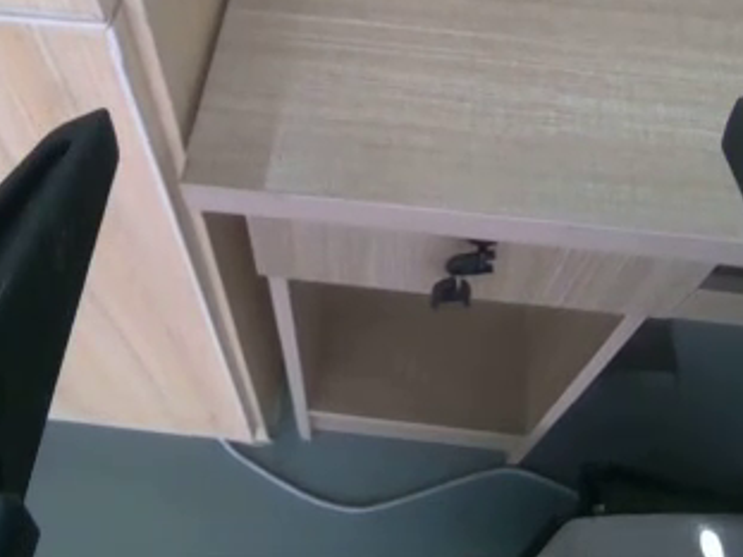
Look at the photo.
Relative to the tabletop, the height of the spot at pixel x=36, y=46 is nine centimetres.
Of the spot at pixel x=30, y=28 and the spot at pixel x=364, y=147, the spot at pixel x=364, y=147 is lower.
